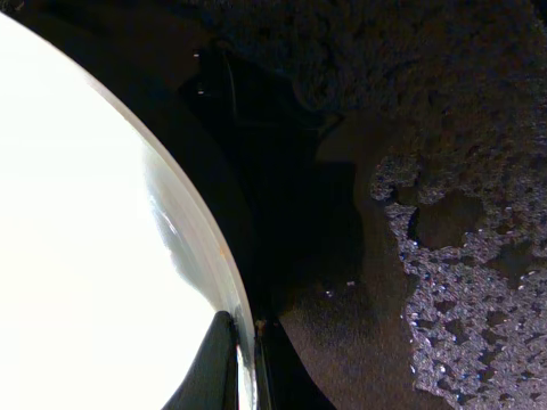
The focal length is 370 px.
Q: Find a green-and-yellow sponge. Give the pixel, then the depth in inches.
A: not in the image
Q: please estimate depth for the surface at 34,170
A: about 3.6 inches
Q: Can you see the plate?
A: yes
